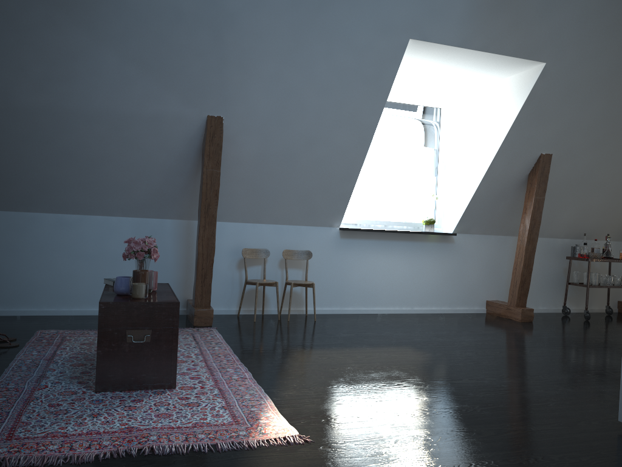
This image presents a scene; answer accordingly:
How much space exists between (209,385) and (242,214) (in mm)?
2634

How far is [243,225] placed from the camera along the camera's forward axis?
5596 millimetres

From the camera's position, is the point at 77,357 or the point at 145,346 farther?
the point at 77,357

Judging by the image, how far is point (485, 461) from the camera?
2.26m

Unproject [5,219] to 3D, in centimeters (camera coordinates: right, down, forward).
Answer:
(-278, -13, 490)

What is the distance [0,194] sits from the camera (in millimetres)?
4771

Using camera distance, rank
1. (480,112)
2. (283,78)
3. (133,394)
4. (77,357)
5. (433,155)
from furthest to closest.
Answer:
(433,155) → (480,112) → (283,78) → (77,357) → (133,394)

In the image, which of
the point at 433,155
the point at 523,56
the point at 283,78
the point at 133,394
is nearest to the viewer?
the point at 133,394

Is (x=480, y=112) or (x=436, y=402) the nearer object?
(x=436, y=402)

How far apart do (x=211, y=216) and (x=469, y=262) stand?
328cm

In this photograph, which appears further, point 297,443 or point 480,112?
point 480,112

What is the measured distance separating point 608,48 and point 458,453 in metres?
4.42

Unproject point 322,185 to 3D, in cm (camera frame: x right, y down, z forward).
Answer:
(12, -49, 548)

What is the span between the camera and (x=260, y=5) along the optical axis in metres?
4.14

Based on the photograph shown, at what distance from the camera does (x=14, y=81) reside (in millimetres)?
4134

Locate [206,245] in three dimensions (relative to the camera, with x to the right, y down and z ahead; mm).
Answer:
(-949, 107, 4876)

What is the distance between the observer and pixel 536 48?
492cm

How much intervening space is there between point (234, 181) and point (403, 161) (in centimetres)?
1816

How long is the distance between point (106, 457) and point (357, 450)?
1.02m

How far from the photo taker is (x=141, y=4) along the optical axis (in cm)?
395

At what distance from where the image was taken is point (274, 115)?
482 cm

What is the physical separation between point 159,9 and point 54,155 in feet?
5.22

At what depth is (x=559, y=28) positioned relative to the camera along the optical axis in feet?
15.8
